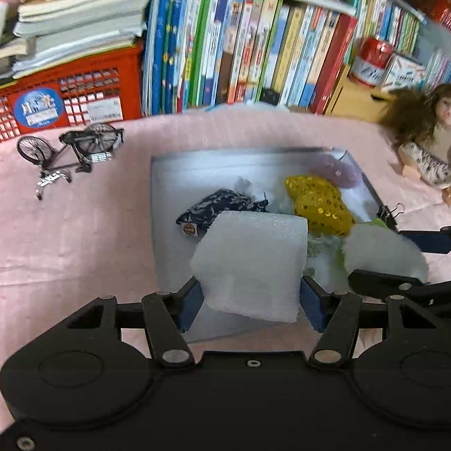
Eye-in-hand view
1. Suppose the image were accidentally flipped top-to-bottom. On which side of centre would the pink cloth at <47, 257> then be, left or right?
left
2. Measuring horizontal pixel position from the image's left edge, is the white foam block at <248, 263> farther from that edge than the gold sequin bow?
no
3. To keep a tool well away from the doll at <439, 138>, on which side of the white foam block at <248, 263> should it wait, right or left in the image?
left
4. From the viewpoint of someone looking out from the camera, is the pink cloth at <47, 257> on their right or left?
left
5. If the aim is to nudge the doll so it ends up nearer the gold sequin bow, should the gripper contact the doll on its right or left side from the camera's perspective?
right
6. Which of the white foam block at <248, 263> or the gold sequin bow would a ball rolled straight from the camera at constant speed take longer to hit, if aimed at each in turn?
the gold sequin bow
